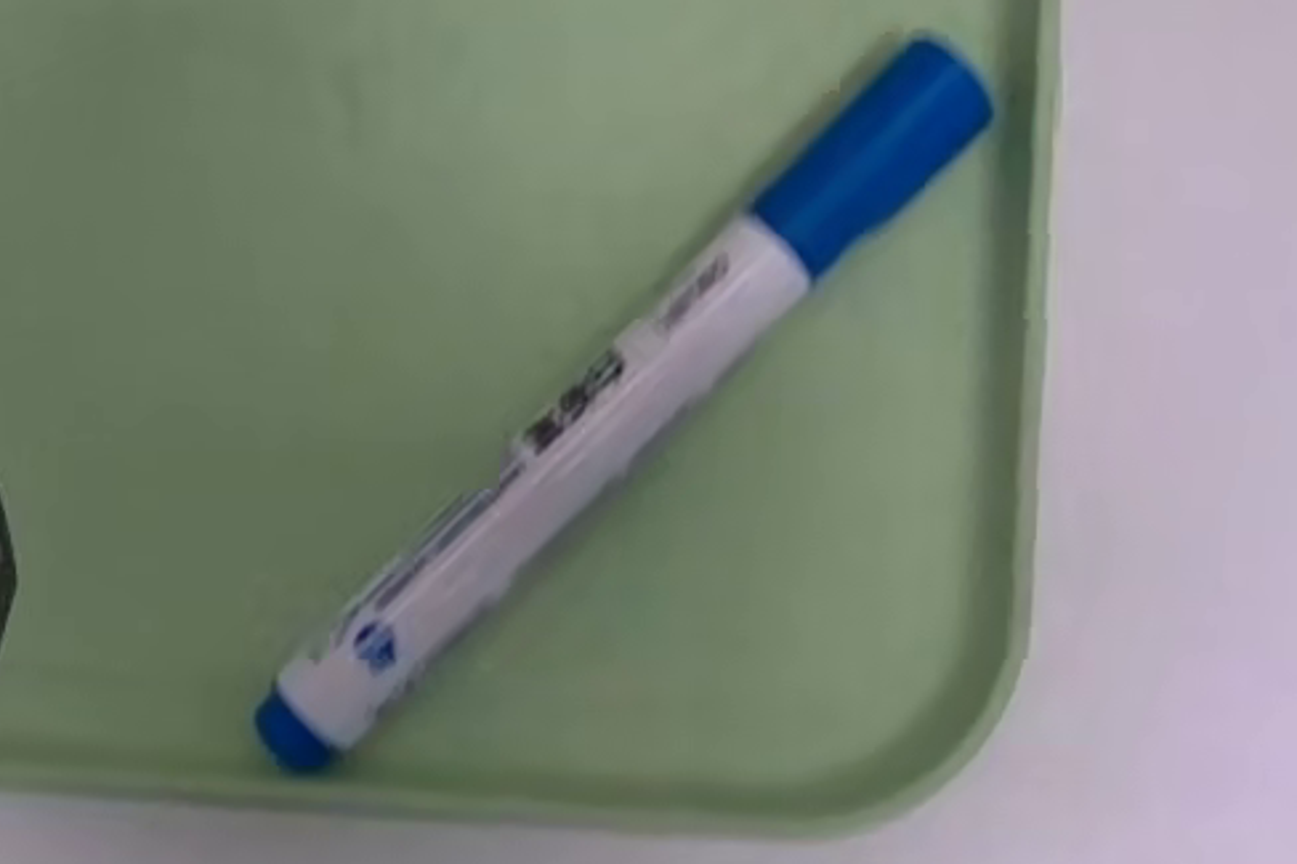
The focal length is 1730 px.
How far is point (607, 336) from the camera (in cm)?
27.2
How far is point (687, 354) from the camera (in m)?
0.26
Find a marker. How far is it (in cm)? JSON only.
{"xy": [918, 112], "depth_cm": 25.1}
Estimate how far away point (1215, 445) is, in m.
0.26
